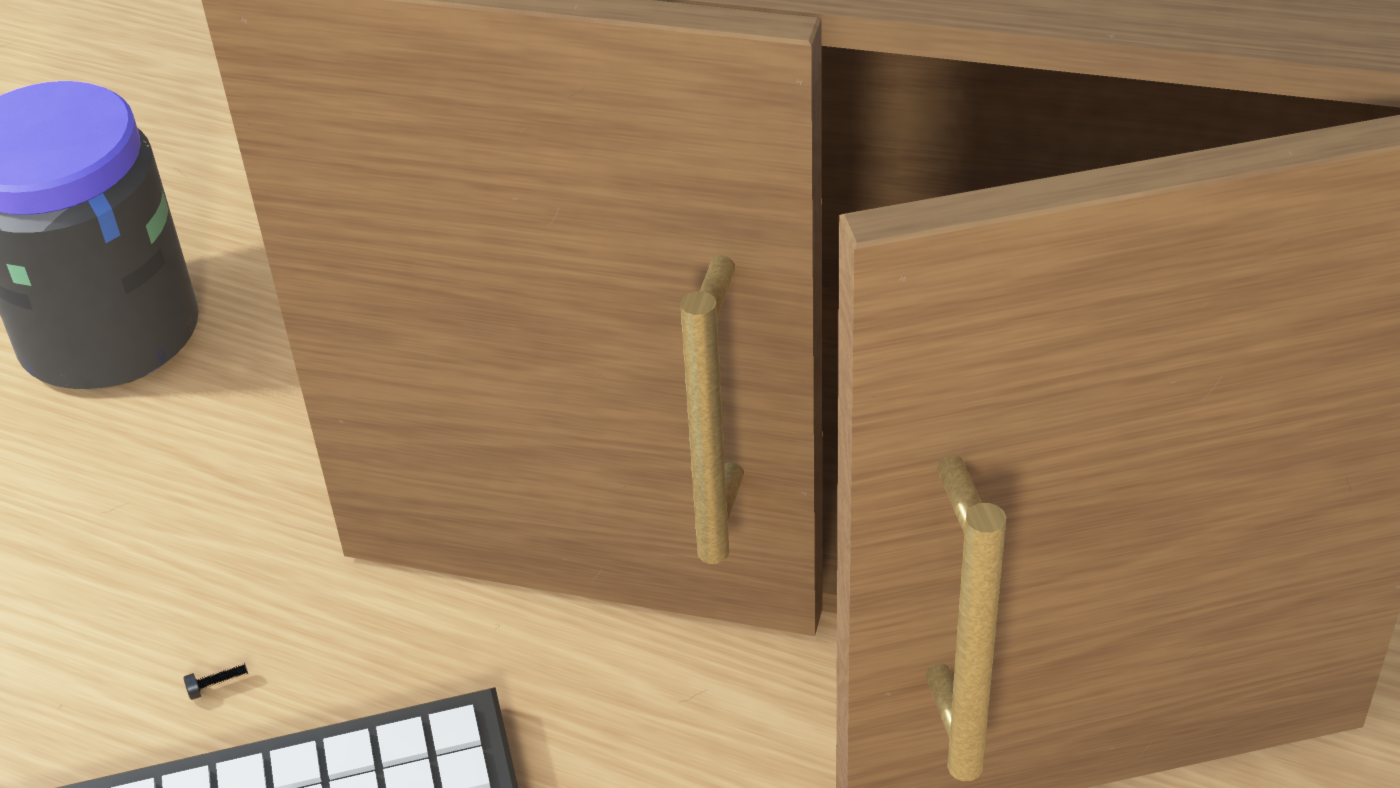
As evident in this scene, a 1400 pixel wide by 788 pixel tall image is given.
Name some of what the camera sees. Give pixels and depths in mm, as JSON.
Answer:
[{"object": "bolt", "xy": [210, 680], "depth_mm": 740}]

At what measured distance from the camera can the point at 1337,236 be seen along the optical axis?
53.3 centimetres

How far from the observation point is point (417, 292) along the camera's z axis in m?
0.672

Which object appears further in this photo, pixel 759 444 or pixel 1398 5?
pixel 759 444

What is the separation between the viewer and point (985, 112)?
0.791 meters

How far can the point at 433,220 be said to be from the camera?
2.121 feet

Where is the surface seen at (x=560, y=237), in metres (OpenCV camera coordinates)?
(-0.045, -0.050, 0.638)

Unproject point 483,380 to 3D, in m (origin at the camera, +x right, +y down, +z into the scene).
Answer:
(-0.076, -0.005, 0.694)

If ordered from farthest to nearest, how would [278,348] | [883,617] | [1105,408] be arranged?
[278,348] > [883,617] > [1105,408]

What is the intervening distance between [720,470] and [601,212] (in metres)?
0.093

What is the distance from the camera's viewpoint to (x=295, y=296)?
0.688 m

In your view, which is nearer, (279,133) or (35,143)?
(279,133)

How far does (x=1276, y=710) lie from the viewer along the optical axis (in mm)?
686

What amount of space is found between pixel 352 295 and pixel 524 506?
0.356ft

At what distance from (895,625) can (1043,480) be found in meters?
0.068

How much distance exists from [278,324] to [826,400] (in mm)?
254

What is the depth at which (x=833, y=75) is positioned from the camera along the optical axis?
2.616 feet

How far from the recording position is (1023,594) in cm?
60.9
